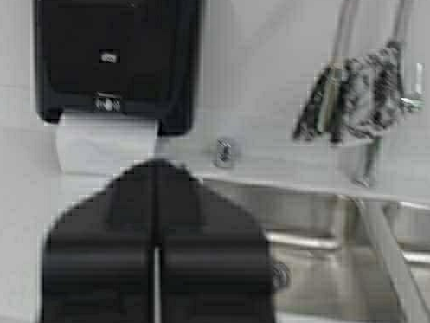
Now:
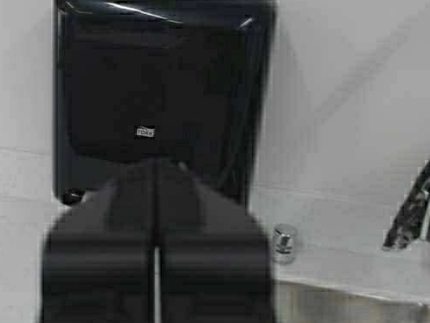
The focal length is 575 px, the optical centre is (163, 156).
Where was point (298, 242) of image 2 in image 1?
[237, 151]
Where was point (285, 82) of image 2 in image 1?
[221, 20]
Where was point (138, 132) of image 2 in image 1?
[103, 58]
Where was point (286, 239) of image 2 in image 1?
[227, 148]
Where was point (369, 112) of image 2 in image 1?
[288, 42]
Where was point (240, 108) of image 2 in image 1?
[181, 37]
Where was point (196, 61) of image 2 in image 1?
[146, 0]
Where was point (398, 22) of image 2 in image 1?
out of view
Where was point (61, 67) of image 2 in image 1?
[39, 8]
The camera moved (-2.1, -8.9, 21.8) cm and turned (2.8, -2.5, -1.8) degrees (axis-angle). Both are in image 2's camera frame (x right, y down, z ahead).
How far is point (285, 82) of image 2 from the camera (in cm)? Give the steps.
In image 1: (221, 20)
Lens distortion: small
With the camera's turn undone = (221, 20) rotated by (-2.8, 2.5, 1.8) degrees = (250, 51)
Parallax in x = 250 - 285 = -35 px
Pixels from centre = 250 - 163 = 87 px
Depth = (focal length × move right - pixels from centre × move ahead) / parallax = (575 × (-2.1) - 87 × 21.8) / (-35) = (-1207.5 - 1896.6) / (-35) = -3104.1 / (-35) = 88.7 cm
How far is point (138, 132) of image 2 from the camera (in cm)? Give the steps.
In image 1: (103, 58)
Lens distortion: small
With the camera's turn undone = (103, 58) rotated by (-2.8, 2.5, 1.8) degrees = (131, 86)
Parallax in y = 86 - 132 = -46 px
Pixels from centre = 86 - 156 = -70 px
Depth = (focal length × move down - pixels from centre × move ahead) / parallax = (575 × (-8.9) - (-70) × 21.8) / (-46) = (-5117.5 - (-1526)) / (-46) = -3591.5 / (-46) = 78.1 cm
